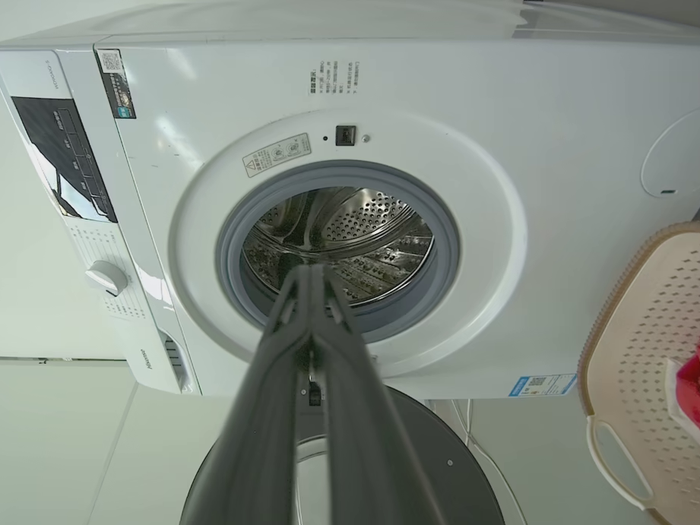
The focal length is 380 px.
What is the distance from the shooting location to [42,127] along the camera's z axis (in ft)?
1.214

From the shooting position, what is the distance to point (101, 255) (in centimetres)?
48.6

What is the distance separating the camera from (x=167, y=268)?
49.0 centimetres

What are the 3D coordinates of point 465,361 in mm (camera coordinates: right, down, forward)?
(193, 168, 670)

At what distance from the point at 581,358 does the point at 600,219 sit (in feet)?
0.629

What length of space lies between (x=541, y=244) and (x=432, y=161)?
19.1cm

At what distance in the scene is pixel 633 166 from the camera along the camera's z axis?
45.5cm

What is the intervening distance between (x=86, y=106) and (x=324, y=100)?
24.4 cm

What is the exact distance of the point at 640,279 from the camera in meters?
0.474

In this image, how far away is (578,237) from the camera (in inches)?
20.30

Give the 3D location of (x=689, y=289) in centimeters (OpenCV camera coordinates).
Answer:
(39.8, 3.1, 47.8)

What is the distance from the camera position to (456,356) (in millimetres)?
659

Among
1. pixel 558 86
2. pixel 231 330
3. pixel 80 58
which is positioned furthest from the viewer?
pixel 231 330

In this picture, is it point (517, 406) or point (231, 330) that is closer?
point (231, 330)

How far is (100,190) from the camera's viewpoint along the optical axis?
41.8 centimetres

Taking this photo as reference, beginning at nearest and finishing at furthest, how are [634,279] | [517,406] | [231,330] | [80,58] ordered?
[80,58] < [634,279] < [231,330] < [517,406]

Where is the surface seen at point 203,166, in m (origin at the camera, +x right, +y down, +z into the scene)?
(-0.163, -0.107, 0.403)

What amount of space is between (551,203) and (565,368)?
369 mm

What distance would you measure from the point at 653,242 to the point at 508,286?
0.176 meters

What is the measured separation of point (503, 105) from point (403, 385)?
19.40 inches

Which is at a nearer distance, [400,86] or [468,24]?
[400,86]

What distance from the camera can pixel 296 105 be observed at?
14.61 inches

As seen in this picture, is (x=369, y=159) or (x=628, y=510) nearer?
(x=369, y=159)
